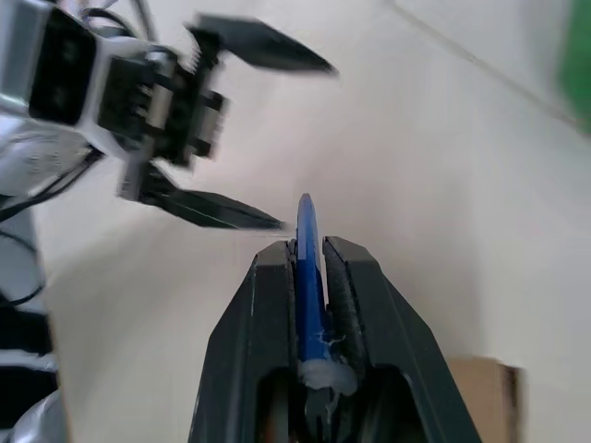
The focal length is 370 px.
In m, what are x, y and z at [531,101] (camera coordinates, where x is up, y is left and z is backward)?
(0.080, -0.162, -0.243)

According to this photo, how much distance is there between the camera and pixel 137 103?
0.17 m

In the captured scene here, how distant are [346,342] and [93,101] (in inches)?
6.20

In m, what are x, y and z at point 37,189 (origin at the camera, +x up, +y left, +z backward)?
(0.023, 0.185, -0.263)

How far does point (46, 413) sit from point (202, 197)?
1.151ft

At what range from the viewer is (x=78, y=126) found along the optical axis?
163 millimetres

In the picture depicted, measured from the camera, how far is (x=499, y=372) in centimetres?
13.3

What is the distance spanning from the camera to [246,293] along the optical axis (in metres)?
0.07

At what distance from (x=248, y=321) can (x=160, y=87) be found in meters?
0.15

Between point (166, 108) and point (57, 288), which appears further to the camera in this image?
point (57, 288)

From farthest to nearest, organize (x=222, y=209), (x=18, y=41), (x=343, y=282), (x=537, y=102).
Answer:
1. (x=537, y=102)
2. (x=222, y=209)
3. (x=18, y=41)
4. (x=343, y=282)

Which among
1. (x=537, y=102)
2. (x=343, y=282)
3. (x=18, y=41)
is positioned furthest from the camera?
(x=537, y=102)

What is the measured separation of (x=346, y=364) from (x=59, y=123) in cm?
15.5

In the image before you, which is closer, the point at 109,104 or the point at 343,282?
the point at 343,282

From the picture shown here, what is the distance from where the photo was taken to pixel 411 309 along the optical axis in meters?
0.07

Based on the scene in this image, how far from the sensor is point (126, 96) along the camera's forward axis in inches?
6.57

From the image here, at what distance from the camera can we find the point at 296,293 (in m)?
0.07

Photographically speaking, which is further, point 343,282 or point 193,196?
point 193,196

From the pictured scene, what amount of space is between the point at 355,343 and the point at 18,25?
159mm

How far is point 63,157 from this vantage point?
9.90 inches

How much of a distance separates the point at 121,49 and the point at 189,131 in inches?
1.93

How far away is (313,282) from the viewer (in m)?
0.07

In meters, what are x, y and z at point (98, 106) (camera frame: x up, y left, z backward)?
(0.052, 0.087, -0.163)
